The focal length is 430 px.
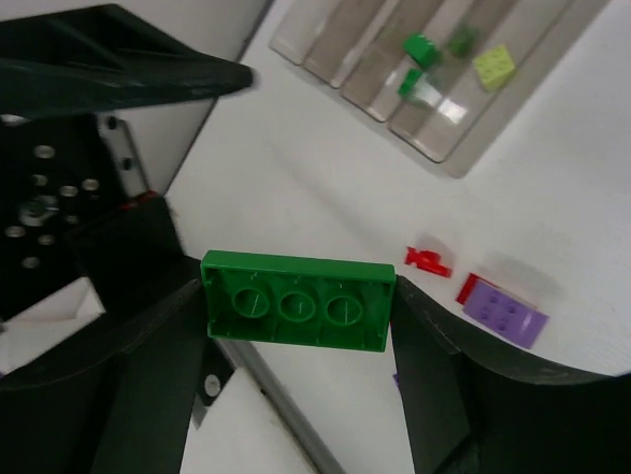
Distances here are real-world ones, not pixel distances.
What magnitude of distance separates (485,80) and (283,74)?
30.8 cm

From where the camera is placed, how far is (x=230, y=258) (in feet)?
0.454

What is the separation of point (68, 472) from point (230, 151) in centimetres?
62.7

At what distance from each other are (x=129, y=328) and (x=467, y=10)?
50.2cm

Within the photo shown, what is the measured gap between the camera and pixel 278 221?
580mm

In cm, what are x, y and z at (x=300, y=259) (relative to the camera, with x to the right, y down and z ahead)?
(-0.5, 0.7, 13.9)

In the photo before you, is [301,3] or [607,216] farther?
[301,3]

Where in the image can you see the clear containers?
[341, 52]

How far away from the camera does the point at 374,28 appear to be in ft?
1.749

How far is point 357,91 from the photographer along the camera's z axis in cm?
49.2

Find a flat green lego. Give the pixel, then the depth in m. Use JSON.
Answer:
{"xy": [298, 303], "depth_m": 0.142}

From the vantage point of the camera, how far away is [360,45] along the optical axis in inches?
21.37

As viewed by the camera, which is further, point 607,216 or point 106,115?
point 607,216

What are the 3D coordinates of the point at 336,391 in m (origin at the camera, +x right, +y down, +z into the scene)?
(0.025, 0.177, 0.488)

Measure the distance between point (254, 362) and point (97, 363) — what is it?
0.515 metres

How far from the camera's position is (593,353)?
35.1 centimetres

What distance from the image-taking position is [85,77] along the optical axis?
0.124 meters

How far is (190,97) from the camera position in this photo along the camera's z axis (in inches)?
5.00

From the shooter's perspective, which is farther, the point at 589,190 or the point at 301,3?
the point at 301,3
